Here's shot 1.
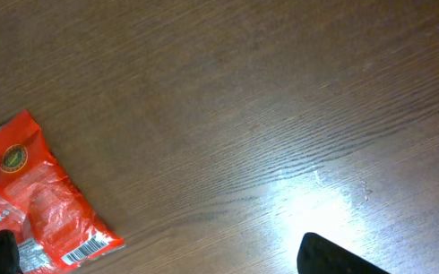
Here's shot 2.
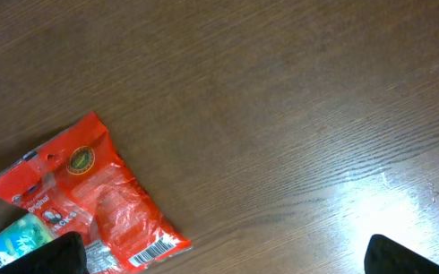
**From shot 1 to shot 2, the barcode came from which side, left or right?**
Left.

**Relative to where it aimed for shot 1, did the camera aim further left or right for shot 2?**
Left.

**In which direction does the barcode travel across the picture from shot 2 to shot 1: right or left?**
Left.

